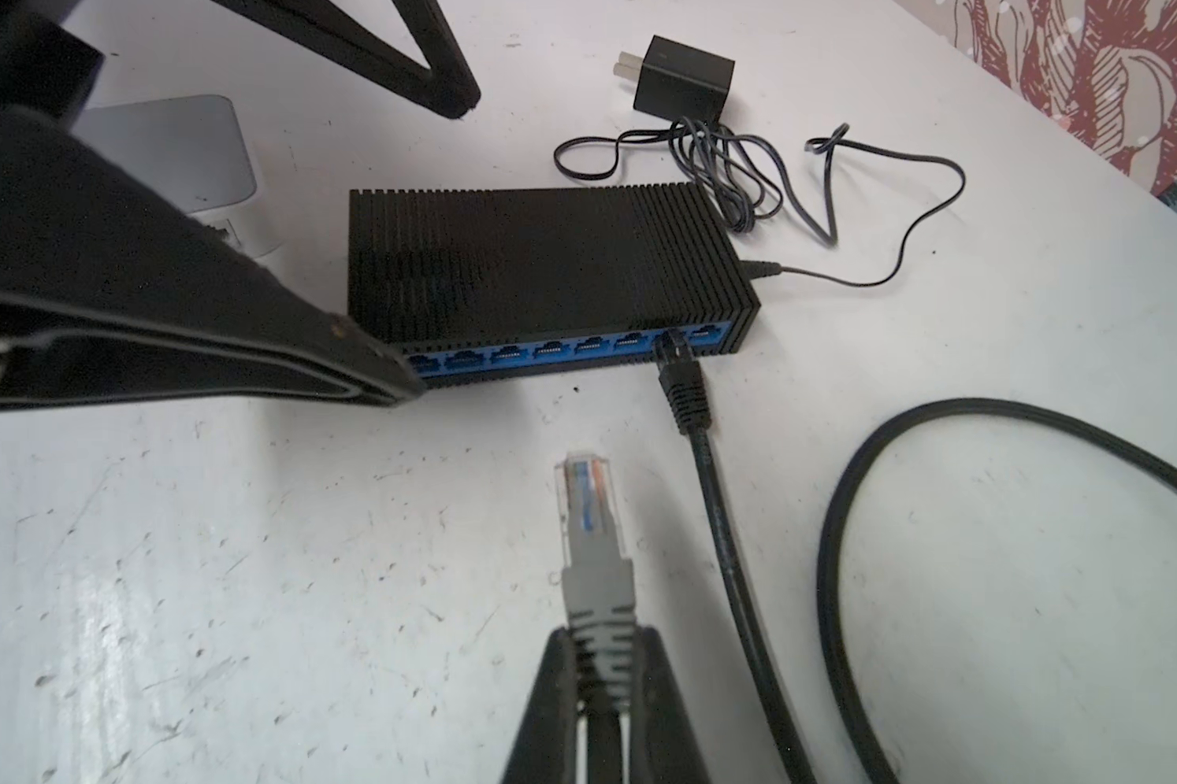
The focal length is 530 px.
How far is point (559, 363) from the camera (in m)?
0.189
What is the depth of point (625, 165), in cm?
27.0
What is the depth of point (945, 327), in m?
0.245
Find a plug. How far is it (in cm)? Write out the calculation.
Location: (682, 78)
Edge pixels: (618, 63), (725, 99)
Size in pixels = sqrt((725 - 618)^2 + (99 - 63)^2) = 113 px
Real size: about 6.3 cm
Distance = focal length * real size / size in pixels = 530 * 6.3 / 113 = 29.5 cm
